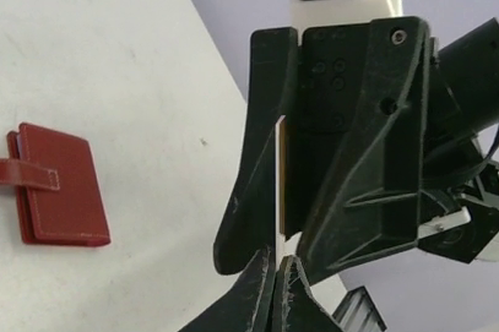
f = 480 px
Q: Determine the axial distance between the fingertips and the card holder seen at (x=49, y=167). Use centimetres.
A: Something like 20.0 cm.
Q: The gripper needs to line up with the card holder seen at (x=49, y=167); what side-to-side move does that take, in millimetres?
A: Close to 205 mm to the left.
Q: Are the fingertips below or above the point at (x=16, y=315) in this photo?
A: The fingertips appear above the point at (x=16, y=315) in the photo.
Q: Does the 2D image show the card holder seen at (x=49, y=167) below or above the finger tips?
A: In the 2D image, the card holder seen at (x=49, y=167) is above the finger tips.
